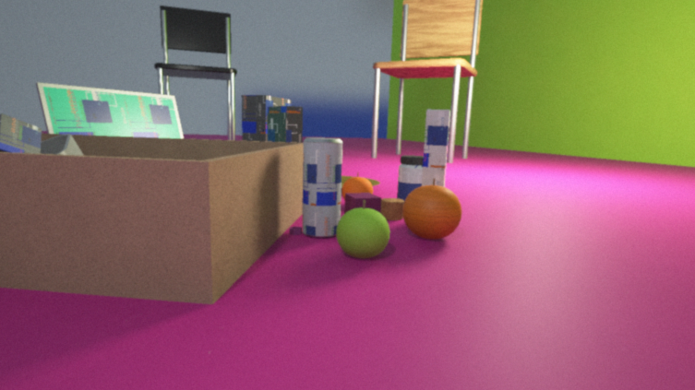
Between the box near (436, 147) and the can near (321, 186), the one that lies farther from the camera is the box.
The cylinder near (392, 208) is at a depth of 65.4 centimeters.
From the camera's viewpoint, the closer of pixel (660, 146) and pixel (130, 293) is pixel (130, 293).
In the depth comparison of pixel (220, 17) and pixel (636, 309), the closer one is pixel (636, 309).
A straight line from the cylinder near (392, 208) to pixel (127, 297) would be 41.6 centimeters long.
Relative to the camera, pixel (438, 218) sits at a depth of 51.8 centimeters.
